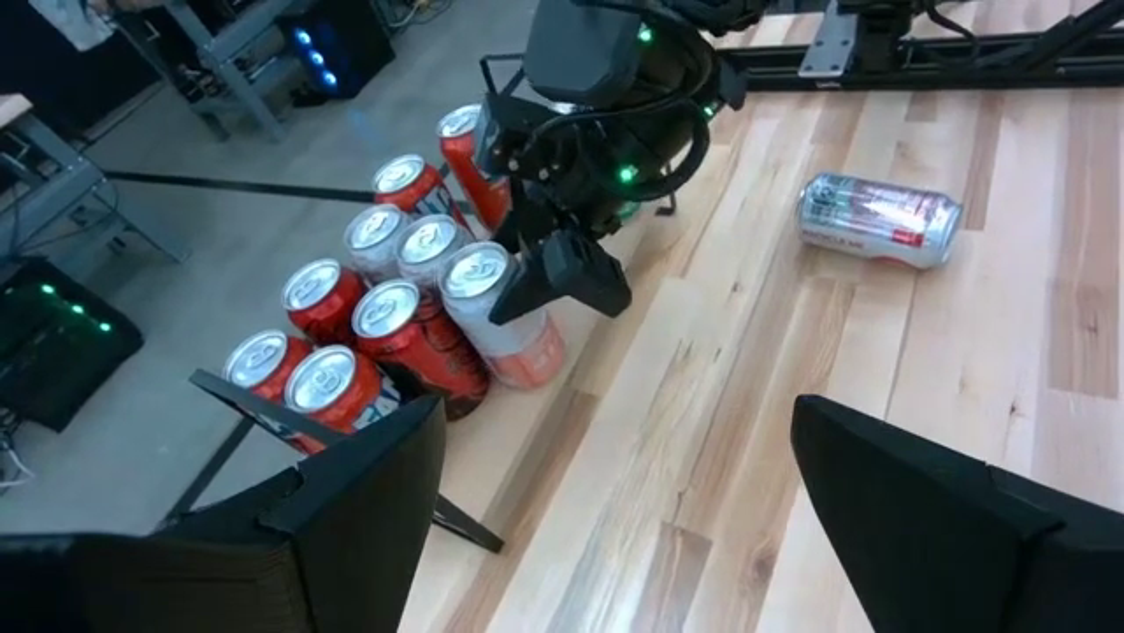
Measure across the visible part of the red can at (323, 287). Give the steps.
Physical size ≈ 7.0 cm
Edges: (313, 339), (330, 258)
Size in pixels = √((330 - 313)² + (339 - 258)²) = 83 px
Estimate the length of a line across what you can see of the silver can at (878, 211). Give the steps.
Physical size ≈ 6.2 cm
Edges: (870, 256), (884, 184)
Size in pixels = √((884 - 870)² + (256 - 184)²) = 73 px
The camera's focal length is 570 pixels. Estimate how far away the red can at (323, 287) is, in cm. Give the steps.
Depth = focal length · physical size / size in pixels = 570 · 7.0 / 83 = 48.1 cm
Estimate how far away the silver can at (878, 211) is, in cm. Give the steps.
Depth = focal length · physical size / size in pixels = 570 · 6.2 / 73 = 48.4 cm
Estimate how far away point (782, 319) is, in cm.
50.7
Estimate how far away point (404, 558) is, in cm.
8.7
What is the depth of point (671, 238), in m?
0.612
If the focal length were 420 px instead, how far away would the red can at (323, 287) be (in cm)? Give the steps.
Depth = focal length · physical size / size in pixels = 420 · 7.0 / 83 = 35.4 cm
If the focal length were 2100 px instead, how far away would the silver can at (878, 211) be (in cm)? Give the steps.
Depth = focal length · physical size / size in pixels = 2100 · 6.2 / 73 = 178.4 cm
